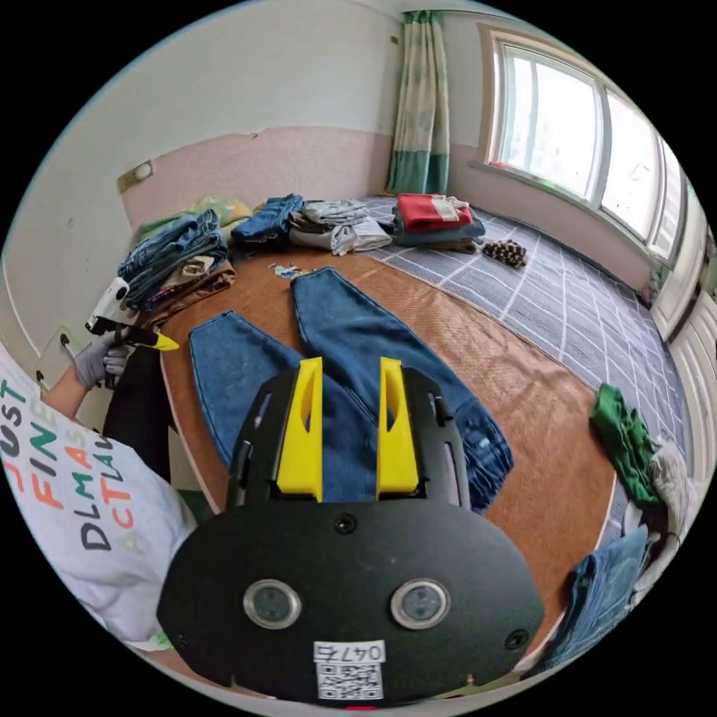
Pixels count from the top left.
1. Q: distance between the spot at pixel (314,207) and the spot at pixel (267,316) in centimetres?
Roughly 54.7 cm in a straight line.
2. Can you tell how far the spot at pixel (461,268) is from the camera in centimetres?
66.2 cm, roughly.
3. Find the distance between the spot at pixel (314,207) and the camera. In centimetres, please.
Roughly 69.2 cm from the viewpoint.
